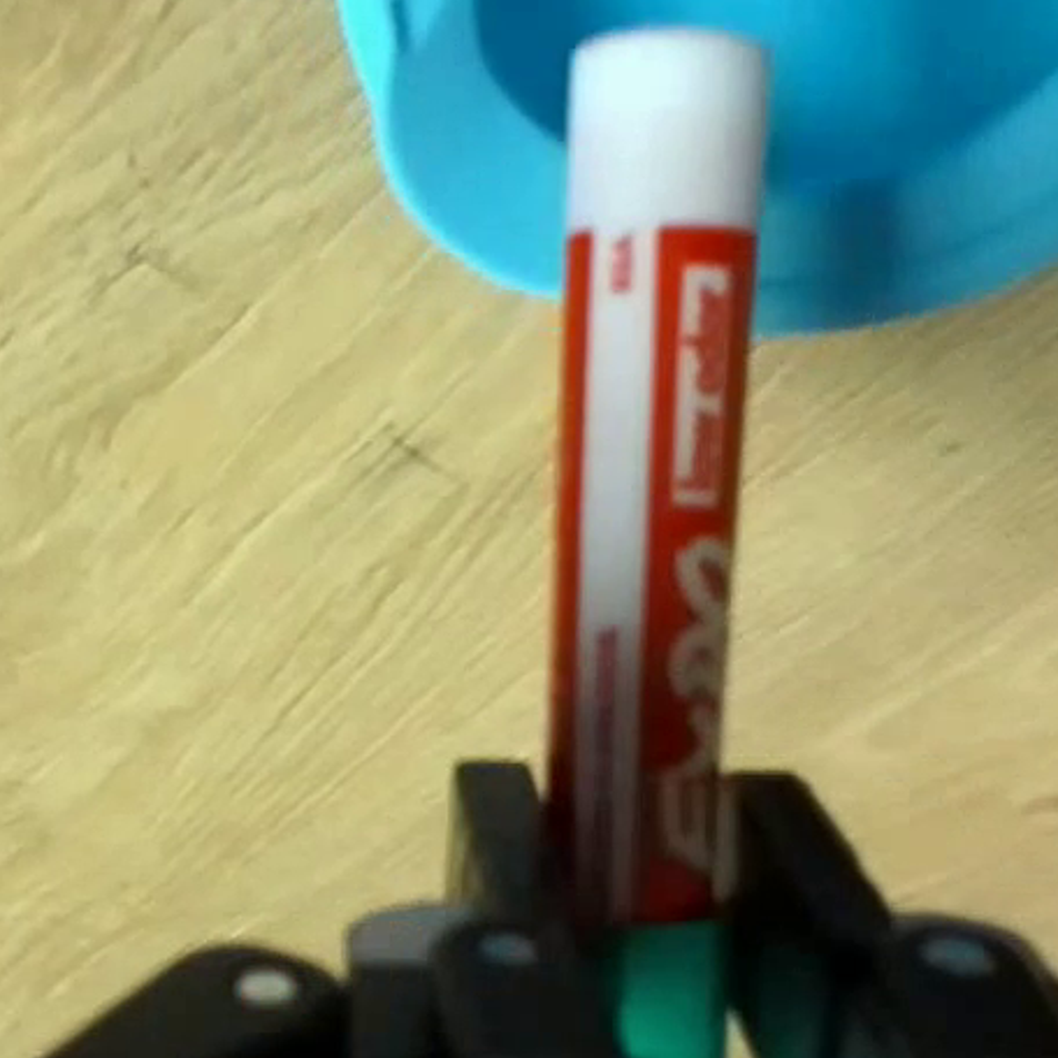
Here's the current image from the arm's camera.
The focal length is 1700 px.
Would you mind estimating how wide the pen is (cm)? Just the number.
1.6
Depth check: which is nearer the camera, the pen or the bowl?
pen
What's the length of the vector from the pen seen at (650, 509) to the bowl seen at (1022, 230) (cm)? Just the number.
6.9
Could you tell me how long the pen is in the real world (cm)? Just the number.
7.9
